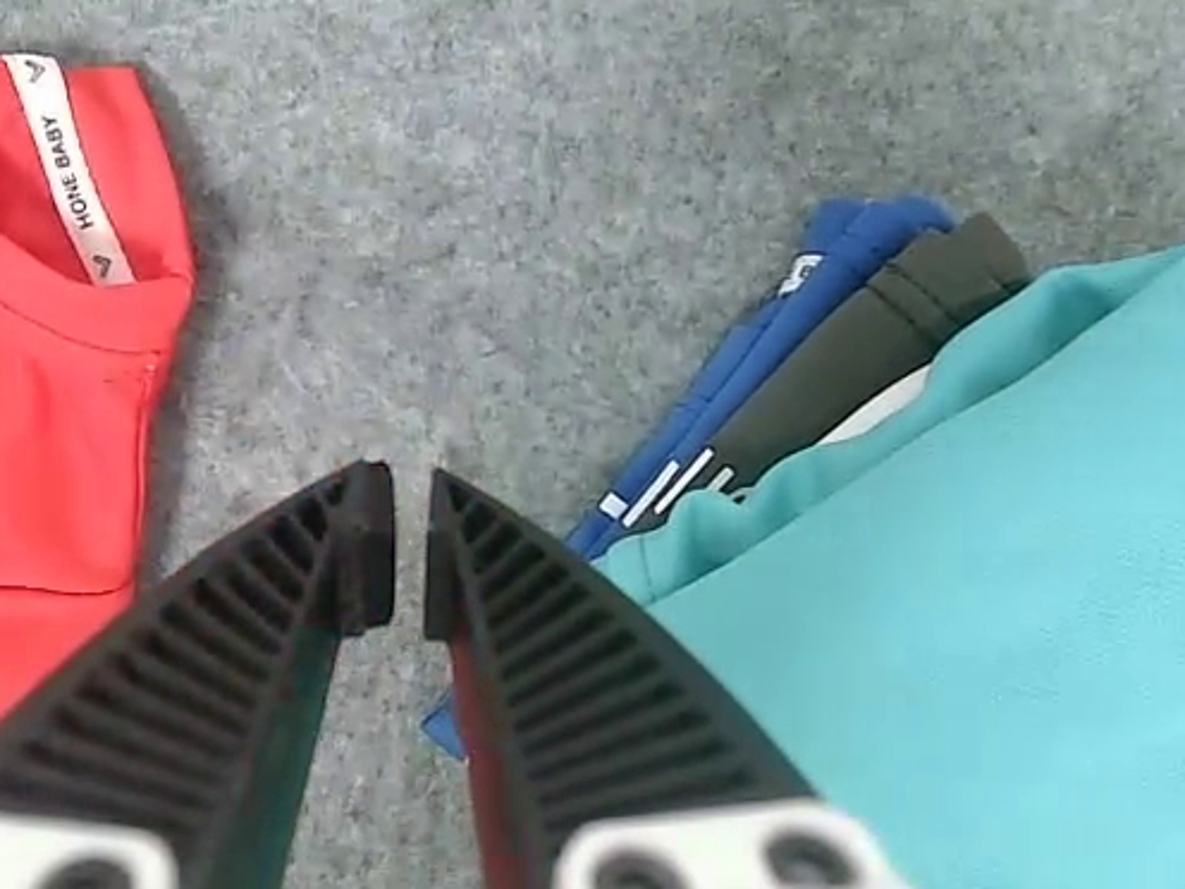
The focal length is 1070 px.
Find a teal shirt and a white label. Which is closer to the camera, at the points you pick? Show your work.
Teal shirt: at (954, 601), depth ~ 19.2 cm
White label: at (34, 75), depth ~ 23.7 cm
Depths: 19.2 < 23.7
Closer: teal shirt
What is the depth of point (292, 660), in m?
0.100
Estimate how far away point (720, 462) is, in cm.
23.7
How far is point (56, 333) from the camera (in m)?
0.237
